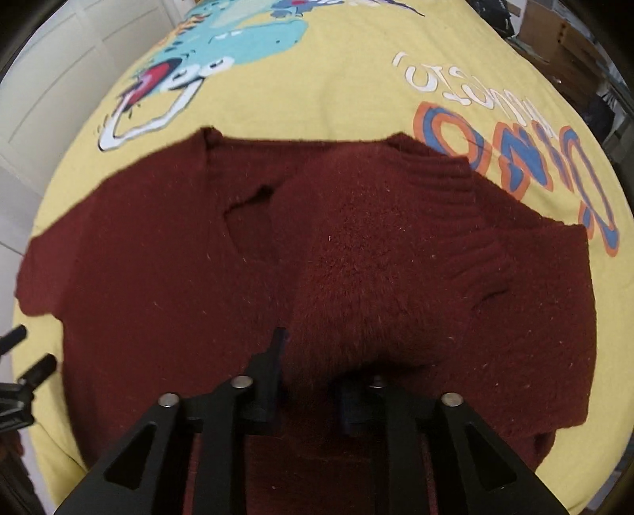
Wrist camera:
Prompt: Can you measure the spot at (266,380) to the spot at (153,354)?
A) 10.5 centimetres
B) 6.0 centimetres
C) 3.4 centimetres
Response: A

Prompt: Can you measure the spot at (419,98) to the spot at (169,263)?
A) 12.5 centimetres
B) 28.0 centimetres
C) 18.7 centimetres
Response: B

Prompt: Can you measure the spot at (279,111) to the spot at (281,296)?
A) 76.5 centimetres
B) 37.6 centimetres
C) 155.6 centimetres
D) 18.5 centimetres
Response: D

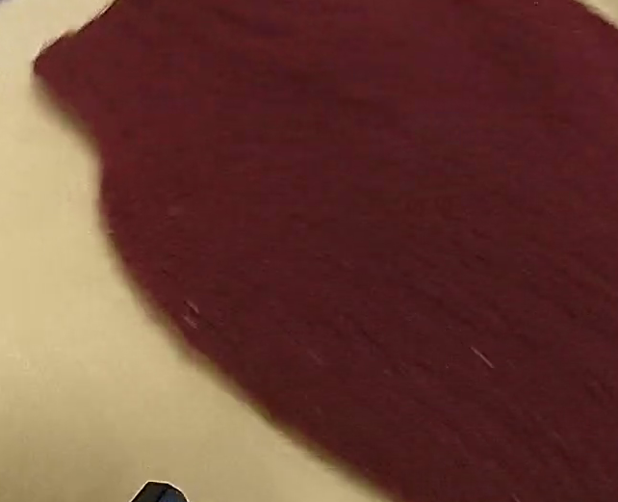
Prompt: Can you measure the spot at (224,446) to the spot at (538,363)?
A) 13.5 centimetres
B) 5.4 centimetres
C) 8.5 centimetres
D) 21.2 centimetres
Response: C

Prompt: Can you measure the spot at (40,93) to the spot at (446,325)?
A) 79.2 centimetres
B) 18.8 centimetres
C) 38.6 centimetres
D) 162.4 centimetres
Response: B

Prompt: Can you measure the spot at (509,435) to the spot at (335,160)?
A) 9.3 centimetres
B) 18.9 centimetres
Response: A

